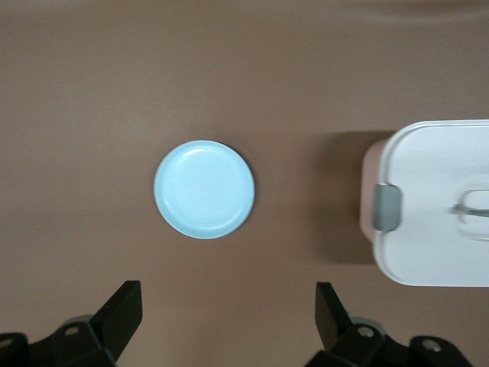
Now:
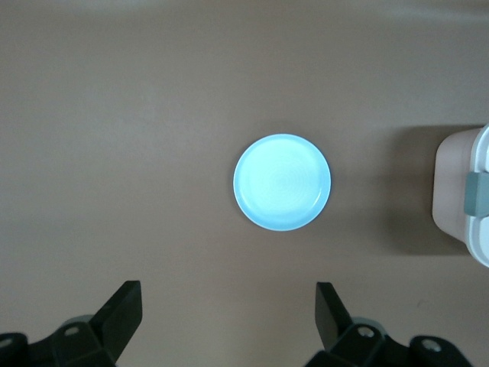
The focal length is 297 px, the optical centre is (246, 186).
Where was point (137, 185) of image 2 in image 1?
[58, 191]
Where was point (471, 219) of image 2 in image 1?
[377, 232]
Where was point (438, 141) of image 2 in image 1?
[365, 147]
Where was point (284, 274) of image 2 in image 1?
[211, 281]
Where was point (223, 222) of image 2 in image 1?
[147, 229]
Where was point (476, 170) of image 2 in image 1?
[381, 182]
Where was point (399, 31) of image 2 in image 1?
[325, 33]
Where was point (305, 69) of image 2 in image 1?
[227, 71]
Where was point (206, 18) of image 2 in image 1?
[123, 18]
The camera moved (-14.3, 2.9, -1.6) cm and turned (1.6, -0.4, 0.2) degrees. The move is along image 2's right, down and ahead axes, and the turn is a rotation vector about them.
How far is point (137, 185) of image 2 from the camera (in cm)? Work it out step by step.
In image 1: (58, 191)
Lens distortion: small
Corrected for the turn = (58, 191) rotated by (-1.6, 0.4, -0.2) degrees = (61, 200)
Parallax in x = 61 - 137 = -76 px
Pixels from centre = 61 - 246 = -185 px
Depth = (focal length * move right - pixels from centre * move ahead) / parallax = (297 * (-14.3) - (-185) * (-1.6)) / (-76) = (-4247.1 - 296) / (-76) = -4543.1 / (-76) = 59.8 cm
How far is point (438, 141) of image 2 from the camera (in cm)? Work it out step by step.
In image 1: (365, 147)
Lens distortion: small
Corrected for the turn = (365, 147) rotated by (-1.6, 0.4, -0.2) degrees = (367, 155)
Parallax in x = 367 - 438 = -71 px
Pixels from centre = 367 - 246 = 121 px
Depth = (focal length * move right - pixels from centre * move ahead) / parallax = (297 * (-14.3) - 121 * (-1.6)) / (-71) = (-4247.1 - (-193.6)) / (-71) = -4053.5 / (-71) = 57.1 cm
